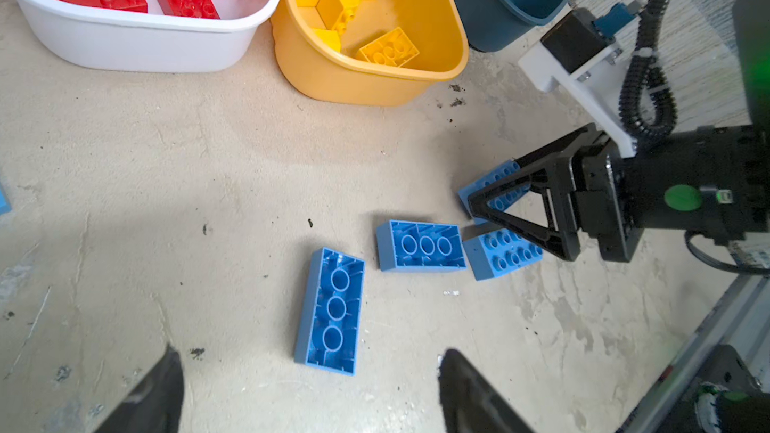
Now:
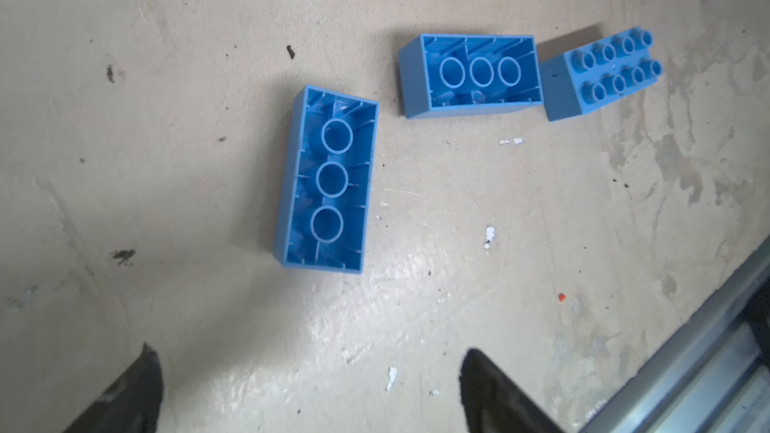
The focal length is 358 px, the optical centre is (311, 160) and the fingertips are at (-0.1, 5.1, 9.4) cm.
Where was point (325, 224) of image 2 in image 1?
[331, 338]
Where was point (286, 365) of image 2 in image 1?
out of view
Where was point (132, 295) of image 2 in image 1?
[199, 383]
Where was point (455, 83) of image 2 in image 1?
[411, 251]
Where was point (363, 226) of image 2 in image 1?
[355, 342]
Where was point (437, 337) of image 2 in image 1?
out of view
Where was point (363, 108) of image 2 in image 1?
[356, 263]
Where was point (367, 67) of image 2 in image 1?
[356, 235]
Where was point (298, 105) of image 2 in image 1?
[316, 258]
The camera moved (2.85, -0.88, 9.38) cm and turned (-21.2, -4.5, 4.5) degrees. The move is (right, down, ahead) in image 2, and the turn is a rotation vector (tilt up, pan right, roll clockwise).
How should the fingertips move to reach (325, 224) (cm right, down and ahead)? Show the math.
In image 1: (331, 338)
Lens distortion: small
With the camera's turn undone = (331, 338) rotated by (21.2, 4.5, -4.5) degrees = (364, 191)
Disparity in x = 364 - 325 = 39 px
Pixels from centre = 364 - 311 = 53 px
Depth = (focal length * move right - pixels from centre * move ahead) / disparity = (358 * 2.85 - 53 * 9.38) / 39 = (1020.3 - 497.14) / 39 = 523.16 / 39 = 13.4 cm
Right of the camera: about 0.6 cm
Down from the camera: about 2.2 cm
Offset = (right, down, depth) - fingertips = (0.6, 2.2, 13.4) - (-0.1, 5.1, 9.4) = (0.7, -2.9, 4.0) cm
Would closing now pinch that exact spot? no
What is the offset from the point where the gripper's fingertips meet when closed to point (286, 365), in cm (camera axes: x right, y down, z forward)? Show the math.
In image 1: out of view, so can't triangulate
Depth: about 14.7 cm
Right of the camera: about -1.0 cm
Down from the camera: about 7.9 cm
Offset = (right, down, depth) - fingertips = (-1.0, 7.9, 14.7) - (-0.1, 5.1, 9.4) = (-0.9, 2.8, 5.3) cm
Would closing now pinch that exact spot? no
